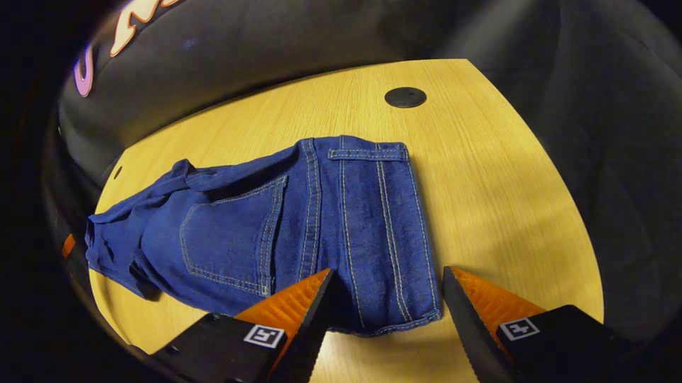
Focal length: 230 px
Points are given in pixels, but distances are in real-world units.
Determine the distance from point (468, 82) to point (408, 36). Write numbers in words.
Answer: fourteen centimetres
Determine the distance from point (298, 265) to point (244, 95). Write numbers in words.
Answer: forty centimetres
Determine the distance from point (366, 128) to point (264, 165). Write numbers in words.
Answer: twelve centimetres
